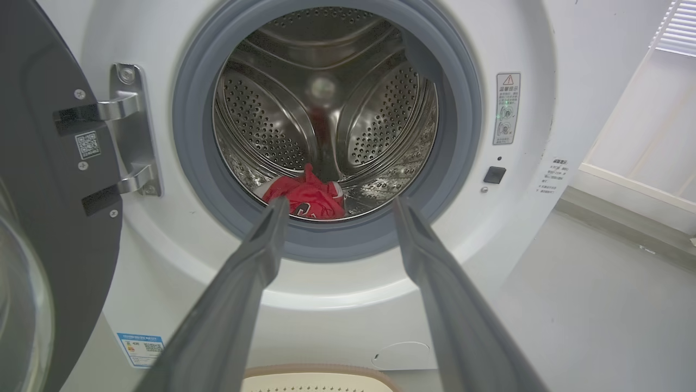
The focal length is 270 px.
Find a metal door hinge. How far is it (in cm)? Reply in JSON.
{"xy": [122, 110], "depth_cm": 24.3}
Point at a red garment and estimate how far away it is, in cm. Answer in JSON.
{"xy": [315, 197], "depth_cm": 52.7}
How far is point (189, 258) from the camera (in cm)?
36.6
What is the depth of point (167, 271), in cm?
35.5
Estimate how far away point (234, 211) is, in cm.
34.3
